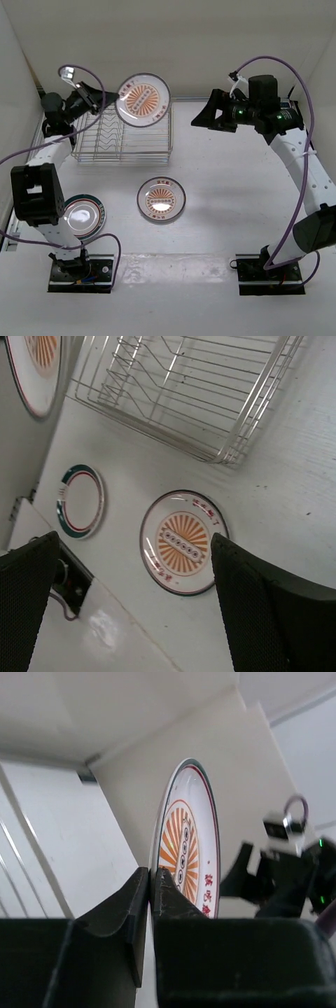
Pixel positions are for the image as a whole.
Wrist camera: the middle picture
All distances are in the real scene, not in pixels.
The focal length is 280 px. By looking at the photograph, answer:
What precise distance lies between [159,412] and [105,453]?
16.5 centimetres

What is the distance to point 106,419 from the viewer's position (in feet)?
2.051

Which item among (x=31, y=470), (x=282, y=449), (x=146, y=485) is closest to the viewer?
(x=282, y=449)

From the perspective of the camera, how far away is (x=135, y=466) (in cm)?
56.3

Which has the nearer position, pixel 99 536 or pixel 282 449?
pixel 282 449

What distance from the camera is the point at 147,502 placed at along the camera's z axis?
54.0 cm

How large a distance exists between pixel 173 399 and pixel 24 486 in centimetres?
58.6

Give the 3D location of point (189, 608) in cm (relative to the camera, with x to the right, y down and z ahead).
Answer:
(3.8, 18.0, 47.3)

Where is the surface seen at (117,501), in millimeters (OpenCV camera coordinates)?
(-110, -5, 588)

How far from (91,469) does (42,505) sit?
242 mm

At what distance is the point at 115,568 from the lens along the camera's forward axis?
58.1 cm

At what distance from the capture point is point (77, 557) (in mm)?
659

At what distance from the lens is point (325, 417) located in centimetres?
37.6

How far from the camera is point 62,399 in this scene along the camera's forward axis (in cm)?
73.7

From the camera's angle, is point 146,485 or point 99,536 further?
point 99,536

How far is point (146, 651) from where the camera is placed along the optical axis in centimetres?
51.6

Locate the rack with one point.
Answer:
[195, 392]

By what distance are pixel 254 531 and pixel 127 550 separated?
261 mm
